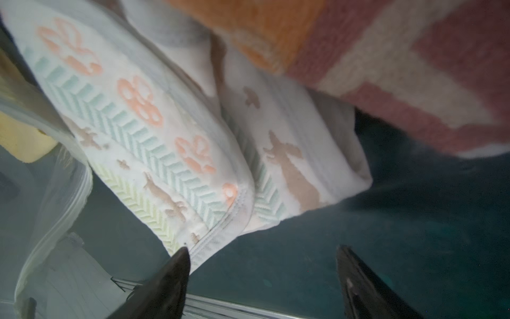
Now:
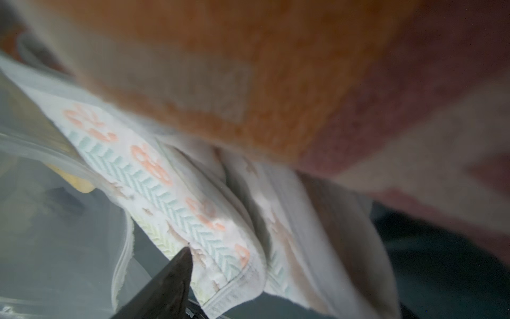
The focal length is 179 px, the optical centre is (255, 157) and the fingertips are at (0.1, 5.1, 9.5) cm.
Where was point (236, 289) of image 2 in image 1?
[218, 234]
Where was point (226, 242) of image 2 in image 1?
[213, 185]
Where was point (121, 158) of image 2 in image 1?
[101, 97]
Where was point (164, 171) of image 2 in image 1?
[155, 109]
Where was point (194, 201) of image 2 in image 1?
[185, 141]
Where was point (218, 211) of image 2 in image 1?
[211, 147]
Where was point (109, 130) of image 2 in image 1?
[93, 60]
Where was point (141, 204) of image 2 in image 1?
[116, 155]
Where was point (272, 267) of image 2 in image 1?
[262, 197]
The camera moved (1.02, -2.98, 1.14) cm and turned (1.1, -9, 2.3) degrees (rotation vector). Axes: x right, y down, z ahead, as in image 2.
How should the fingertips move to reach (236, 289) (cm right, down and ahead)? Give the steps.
Same point in image 1: (218, 234)
Lens distortion: small
With the camera's turn undone = (218, 234) rotated by (-1.1, 9, -2.3) degrees = (250, 237)
Disparity in y = 237 - 289 = -52 px
Pixels from centre = 237 - 157 = 80 px
Depth = (focal length · move down - pixels from centre · move ahead) / disparity = (179 · (-2.98) - 80 · 1.14) / (-52) = (-533.42 - 91.2) / (-52) = -624.62 / (-52) = 12.0 cm
Right of the camera ≈ -1.3 cm
Down from the camera ≈ 8.2 cm
From the fingertips = (right, down, depth) - fingertips = (-1.3, 8.2, 12.0) - (0.1, 5.1, 9.5) = (-1.4, 3.1, 2.5) cm
Between the fingers? no
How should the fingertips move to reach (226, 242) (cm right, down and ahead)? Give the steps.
Same point in image 1: (213, 185)
Lens distortion: small
With the camera's turn undone = (213, 185) rotated by (-1.1, 9, -2.3) degrees = (243, 189)
Disparity in y = 189 - 242 = -53 px
Pixels from centre = 189 - 157 = 32 px
Depth = (focal length · move down - pixels from centre · move ahead) / disparity = (179 · (-2.98) - 32 · 1.14) / (-53) = (-533.42 - 36.48) / (-53) = -569.9 / (-53) = 10.8 cm
Right of the camera ≈ -1.7 cm
Down from the camera ≈ 4.7 cm
From the fingertips = (right, down, depth) - fingertips = (-1.7, 4.7, 10.8) - (0.1, 5.1, 9.5) = (-1.8, -0.4, 1.3) cm
Between the fingers? maybe
